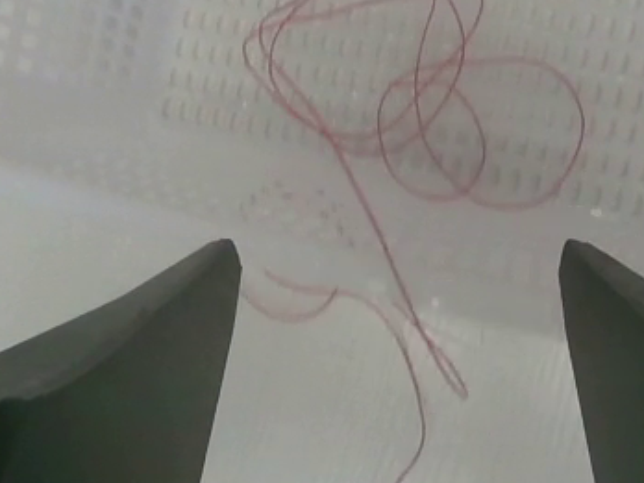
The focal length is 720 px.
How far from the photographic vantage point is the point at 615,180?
326 millimetres

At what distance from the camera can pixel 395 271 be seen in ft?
0.832

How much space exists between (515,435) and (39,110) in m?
0.267

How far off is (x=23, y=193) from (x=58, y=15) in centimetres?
9.3

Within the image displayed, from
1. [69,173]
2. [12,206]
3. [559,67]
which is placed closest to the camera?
[69,173]

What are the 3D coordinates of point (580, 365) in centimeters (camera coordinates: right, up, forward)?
(4.9, -2.3, 13.3)

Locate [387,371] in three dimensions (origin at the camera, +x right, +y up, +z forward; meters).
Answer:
(0.034, -0.064, 0.363)

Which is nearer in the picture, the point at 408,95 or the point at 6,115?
the point at 6,115

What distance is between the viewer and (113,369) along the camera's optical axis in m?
0.094

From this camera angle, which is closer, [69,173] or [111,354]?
[111,354]

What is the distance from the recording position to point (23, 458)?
7.3cm

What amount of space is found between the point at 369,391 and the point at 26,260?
0.202 meters

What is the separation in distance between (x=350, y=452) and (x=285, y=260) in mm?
148

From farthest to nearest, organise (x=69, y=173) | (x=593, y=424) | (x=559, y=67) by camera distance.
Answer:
(x=559, y=67) > (x=69, y=173) > (x=593, y=424)

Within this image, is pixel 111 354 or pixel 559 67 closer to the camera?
pixel 111 354

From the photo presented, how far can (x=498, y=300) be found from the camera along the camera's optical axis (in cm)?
24.0

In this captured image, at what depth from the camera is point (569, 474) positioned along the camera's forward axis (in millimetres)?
341

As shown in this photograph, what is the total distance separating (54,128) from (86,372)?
0.885ft

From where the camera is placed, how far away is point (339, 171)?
0.361 metres

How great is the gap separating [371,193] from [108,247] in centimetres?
14.8

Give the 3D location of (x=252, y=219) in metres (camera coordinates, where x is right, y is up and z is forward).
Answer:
(-0.024, 0.009, 0.269)

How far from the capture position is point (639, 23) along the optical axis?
323 mm

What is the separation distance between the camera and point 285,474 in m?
0.376
